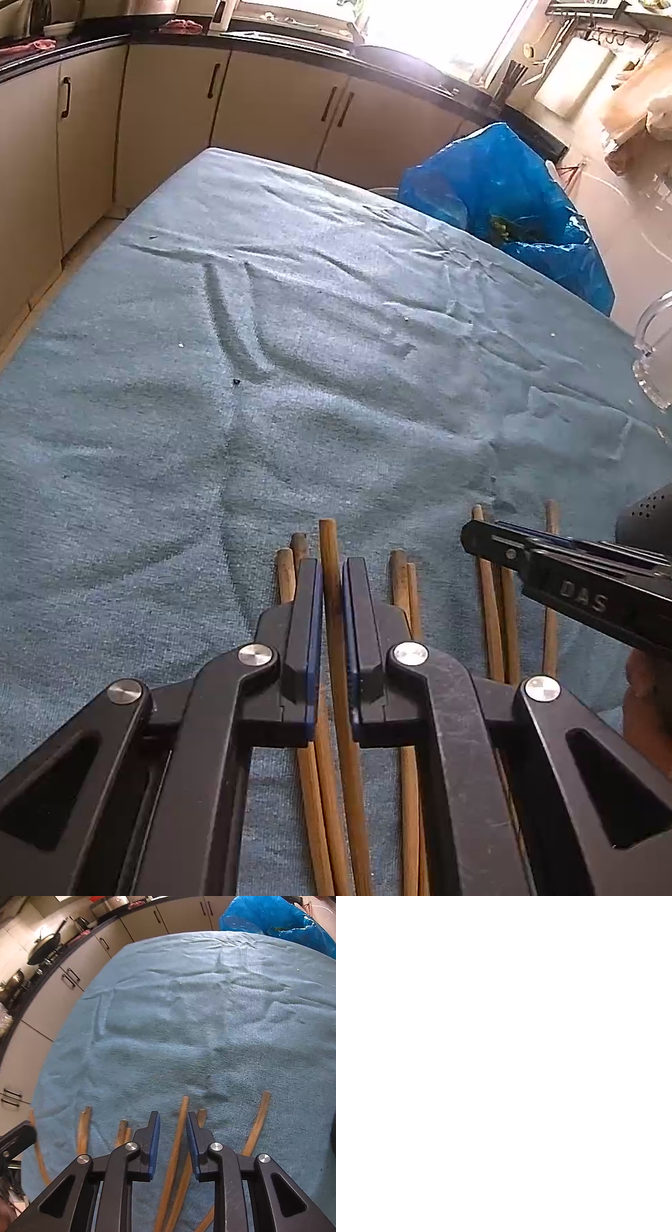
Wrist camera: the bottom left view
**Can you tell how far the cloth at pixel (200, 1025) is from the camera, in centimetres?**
Approx. 16.5 centimetres.

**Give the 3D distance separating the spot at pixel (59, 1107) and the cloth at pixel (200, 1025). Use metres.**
Approx. 0.221 metres.

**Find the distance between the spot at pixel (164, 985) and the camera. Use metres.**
Approx. 0.212 metres.

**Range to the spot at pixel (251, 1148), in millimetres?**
Approx. 100 millimetres.

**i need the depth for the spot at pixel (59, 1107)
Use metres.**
Approx. 0.188 metres.

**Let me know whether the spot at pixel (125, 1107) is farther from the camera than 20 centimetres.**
Nope.

